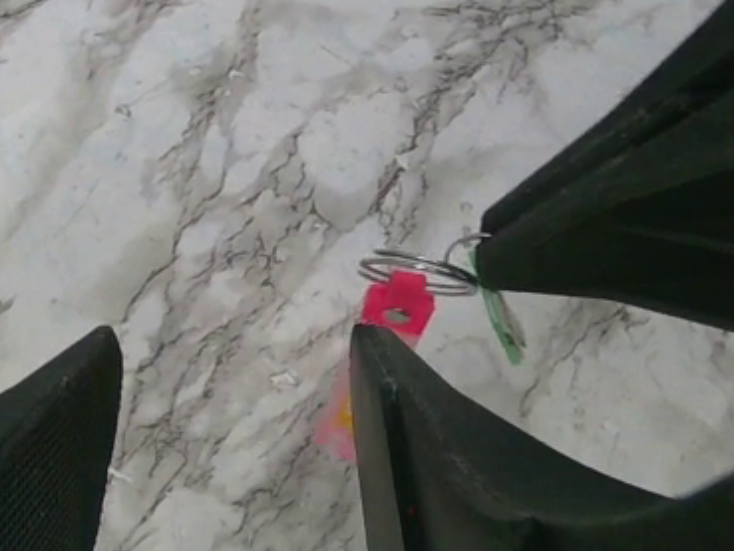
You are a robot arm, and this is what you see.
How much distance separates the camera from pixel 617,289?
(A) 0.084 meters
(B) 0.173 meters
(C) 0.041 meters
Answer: (B)
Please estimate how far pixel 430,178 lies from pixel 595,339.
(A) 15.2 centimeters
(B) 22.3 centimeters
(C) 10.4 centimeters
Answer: (C)
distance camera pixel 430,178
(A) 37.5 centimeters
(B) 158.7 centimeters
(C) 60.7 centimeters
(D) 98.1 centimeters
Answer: (A)
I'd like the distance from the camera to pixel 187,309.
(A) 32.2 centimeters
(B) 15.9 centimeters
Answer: (A)
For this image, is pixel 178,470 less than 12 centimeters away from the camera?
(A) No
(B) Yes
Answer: (A)
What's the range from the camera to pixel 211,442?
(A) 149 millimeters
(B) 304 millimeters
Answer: (B)
